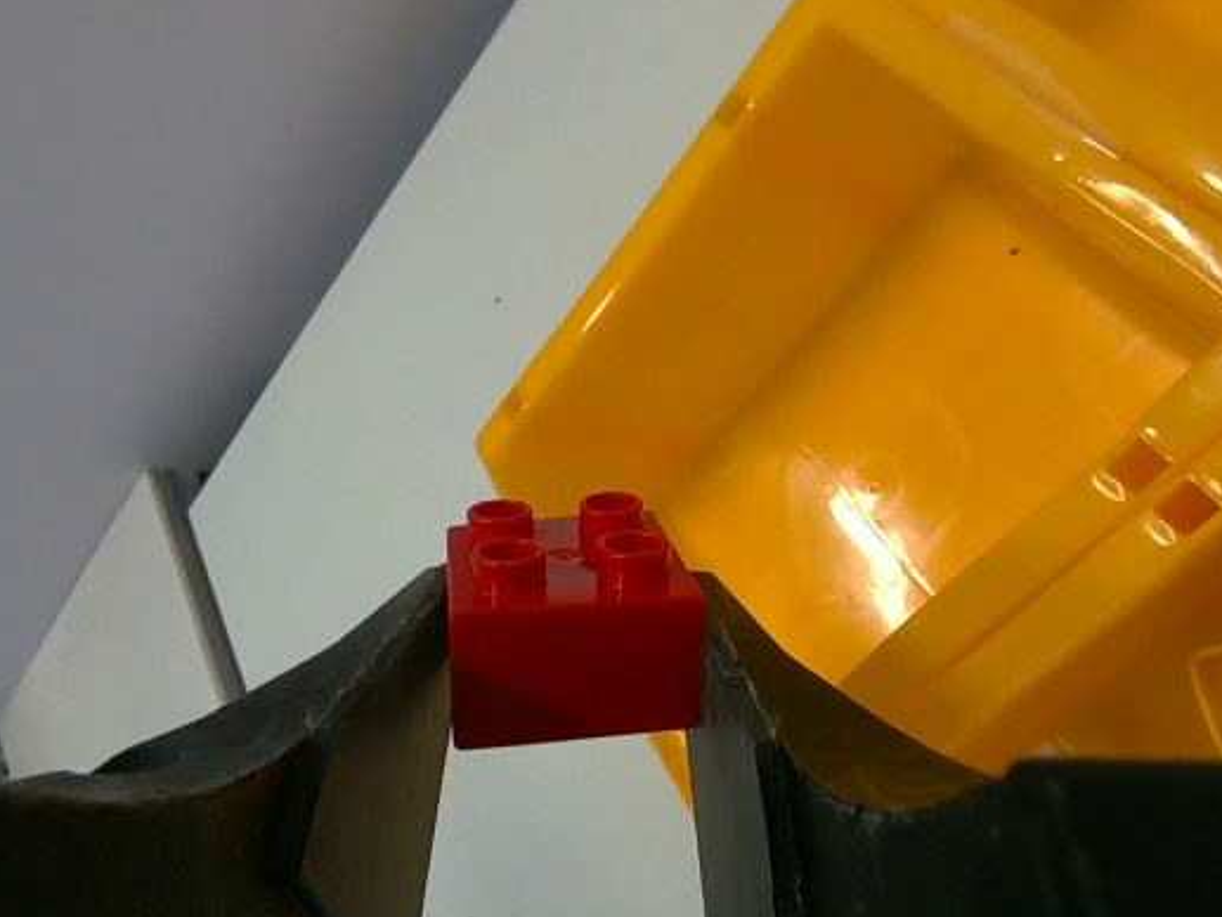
### Grasp planning: width of the red lego, in millimeters? Just the number.
32

### Guess how far the red lego is from the lens. (in millimeters) Just the number.
114

